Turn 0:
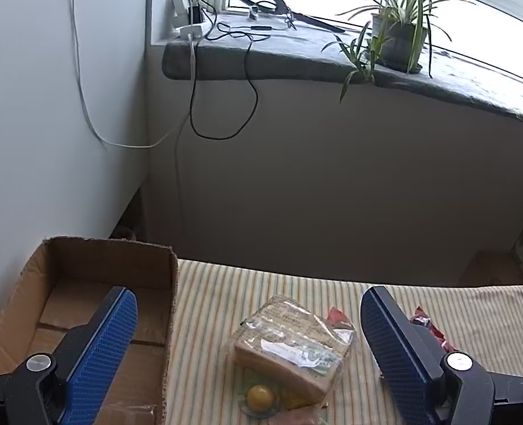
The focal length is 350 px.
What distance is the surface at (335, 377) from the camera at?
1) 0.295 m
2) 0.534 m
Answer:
1)
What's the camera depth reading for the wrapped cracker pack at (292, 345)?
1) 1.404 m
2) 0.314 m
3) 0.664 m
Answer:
2)
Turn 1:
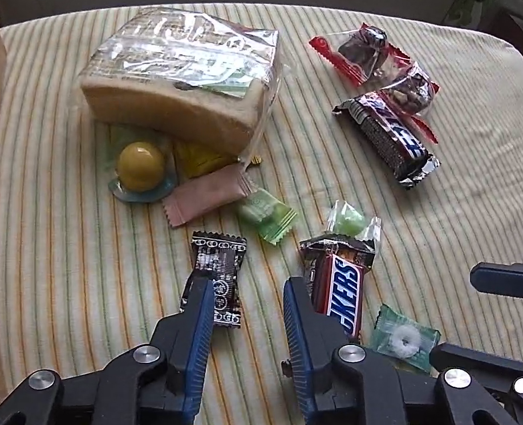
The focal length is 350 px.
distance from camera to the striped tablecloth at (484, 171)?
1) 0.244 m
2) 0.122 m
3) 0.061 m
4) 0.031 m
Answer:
1)
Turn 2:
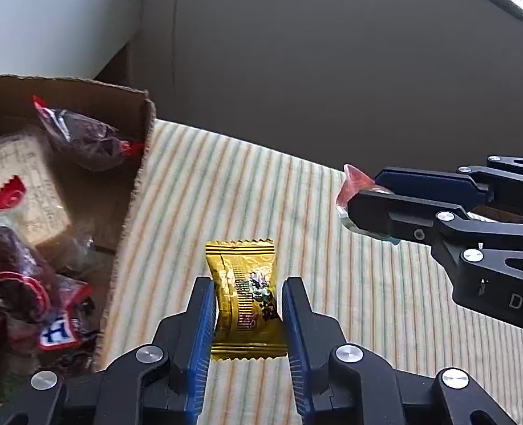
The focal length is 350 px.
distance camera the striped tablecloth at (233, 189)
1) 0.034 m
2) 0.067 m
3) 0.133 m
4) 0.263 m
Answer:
4)
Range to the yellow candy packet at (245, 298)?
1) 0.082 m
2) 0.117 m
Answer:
2)
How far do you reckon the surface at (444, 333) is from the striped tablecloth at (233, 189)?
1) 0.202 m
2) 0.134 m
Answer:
1)
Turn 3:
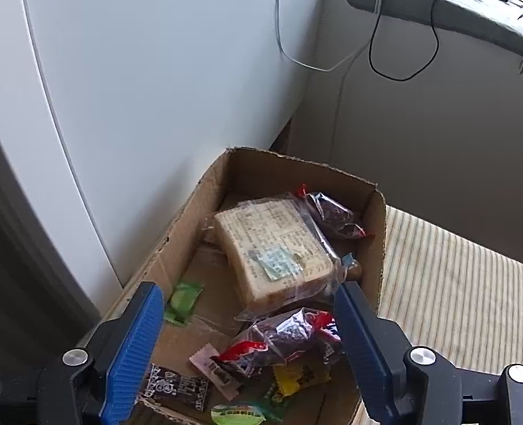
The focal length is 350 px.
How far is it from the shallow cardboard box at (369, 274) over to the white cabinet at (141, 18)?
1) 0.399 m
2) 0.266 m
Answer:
2)
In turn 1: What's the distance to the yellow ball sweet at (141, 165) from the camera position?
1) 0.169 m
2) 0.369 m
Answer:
1)
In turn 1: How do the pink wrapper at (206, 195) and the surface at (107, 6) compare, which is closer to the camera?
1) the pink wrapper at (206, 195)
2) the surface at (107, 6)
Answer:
1)
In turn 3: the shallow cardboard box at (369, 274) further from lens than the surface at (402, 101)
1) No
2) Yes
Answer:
1)
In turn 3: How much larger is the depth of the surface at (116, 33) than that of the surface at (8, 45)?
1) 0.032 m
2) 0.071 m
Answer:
2)
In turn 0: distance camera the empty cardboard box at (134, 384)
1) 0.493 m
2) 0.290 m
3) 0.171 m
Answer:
2)
